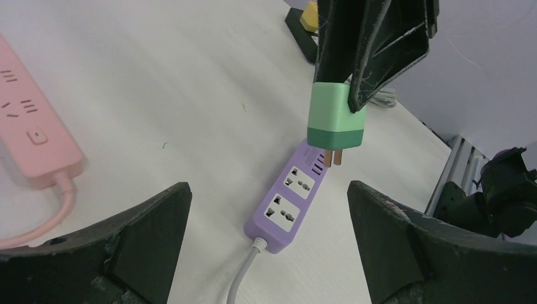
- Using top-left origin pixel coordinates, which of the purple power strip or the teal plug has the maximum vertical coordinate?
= the purple power strip
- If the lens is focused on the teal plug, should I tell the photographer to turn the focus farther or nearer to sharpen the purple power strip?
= farther
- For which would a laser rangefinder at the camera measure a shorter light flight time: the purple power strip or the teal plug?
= the teal plug
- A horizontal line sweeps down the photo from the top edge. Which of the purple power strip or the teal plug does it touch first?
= the teal plug
